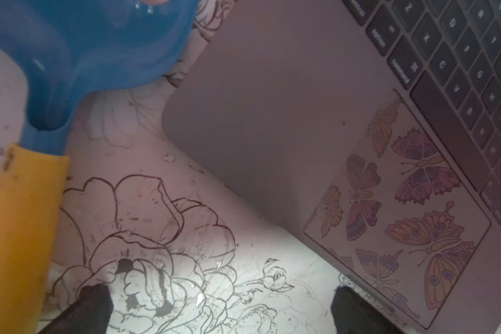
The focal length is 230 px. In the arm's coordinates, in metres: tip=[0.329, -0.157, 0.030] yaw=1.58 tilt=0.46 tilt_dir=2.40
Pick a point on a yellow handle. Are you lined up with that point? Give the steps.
Yellow handle: pixel (13, 217)
Where the gripper would land: (210, 271)
Gap right in the picture: about -0.069 m
Gap up in the picture: about 0.039 m
Picture right, in the arm's axes = (cos(yaw), sin(yaw)) = (cos(1.58), sin(1.58)) = (-0.009, 1.000)
Picture up, in the arm's axes = (-sin(yaw), cos(yaw)) = (-1.000, -0.009)
Move = gap right * picture right + gap up * picture up = -0.069 * (-0.009, 1.000) + 0.039 * (-1.000, -0.009) = (-0.038, -0.069) m
New position = tip + move = (0.329, -0.157) + (-0.038, -0.069) = (0.291, -0.226) m
Length of the move = sqrt((-0.038)^2 + (-0.069)^2) = 0.079 m
Lined up (within 0.02 m)? 0.079 >= 0.02, so no
